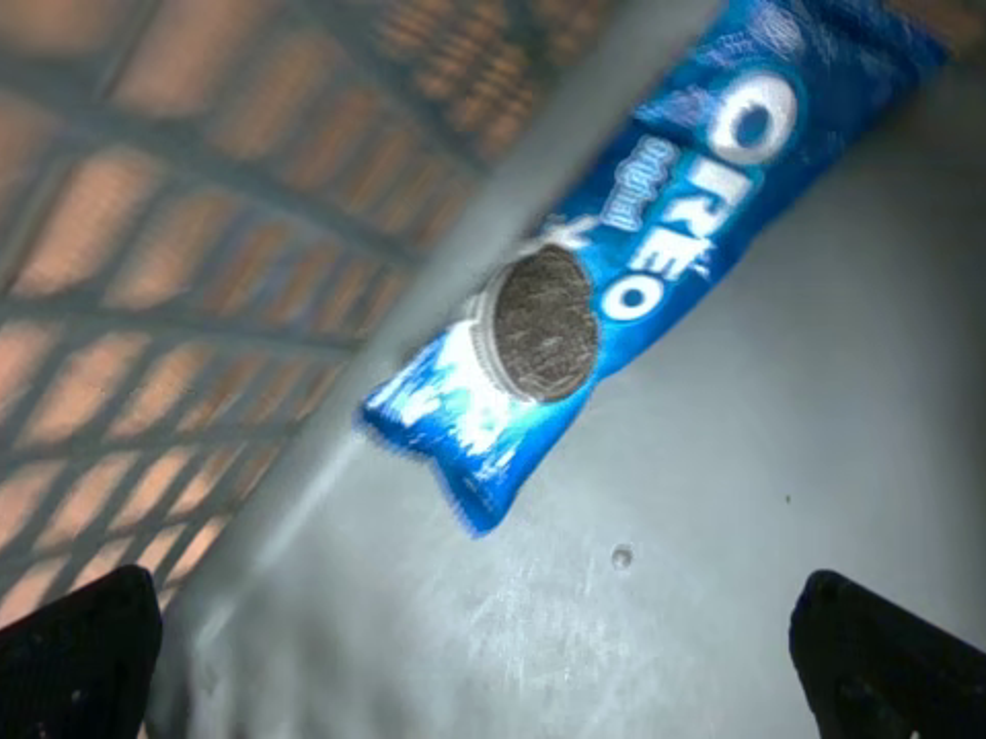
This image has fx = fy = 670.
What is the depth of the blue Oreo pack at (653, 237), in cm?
21.0
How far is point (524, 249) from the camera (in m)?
0.22
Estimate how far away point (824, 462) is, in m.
0.21
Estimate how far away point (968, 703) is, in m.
0.06
